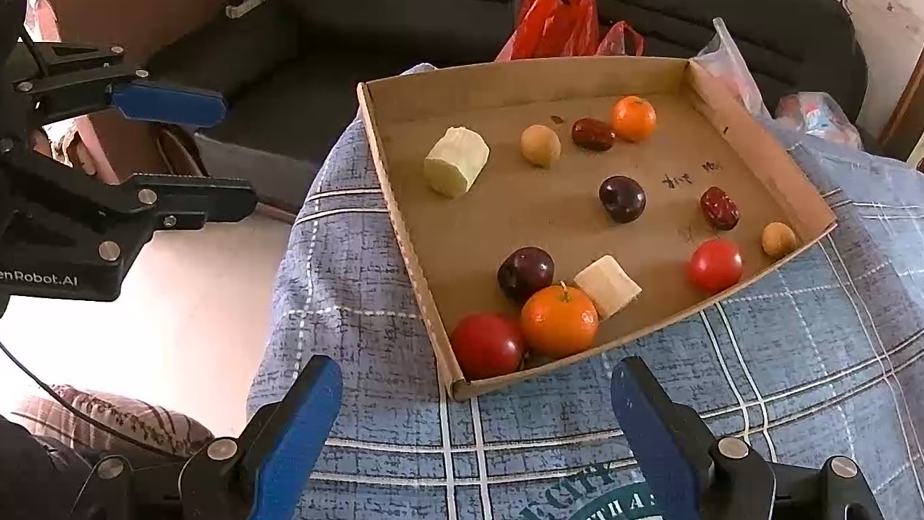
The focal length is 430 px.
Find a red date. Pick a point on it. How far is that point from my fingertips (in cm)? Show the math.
Where the fingertips would meet: pixel (477, 365), depth ≈ 12.9 cm
Red date: pixel (588, 132), depth ≈ 28.3 cm
Forward = object depth − fingertip depth = 28.3 − 12.9 = 15.4 cm
Right of the fingertips ≈ 7.8 cm
Down from the fingertips ≈ -11.5 cm
Distance = √(forward² + right² + down²) = √(15.4² + 7.8² + (-11.5)²) = 20.7 cm
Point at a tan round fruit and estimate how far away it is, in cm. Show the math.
Pixel: (538, 138)
Edge pixels: (524, 130), (555, 160)
Size in the image = √((555 − 524)² + (160 − 130)²) = 43 px
Real size ≈ 2.7 cm
Distance from the camera = focal length × real size / size in the image = 430 × 2.7 / 43 = 27.0 cm
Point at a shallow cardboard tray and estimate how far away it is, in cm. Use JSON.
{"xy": [709, 142], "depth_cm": 31.7}
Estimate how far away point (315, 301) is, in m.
0.21
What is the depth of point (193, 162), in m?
1.05
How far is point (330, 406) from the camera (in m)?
0.11
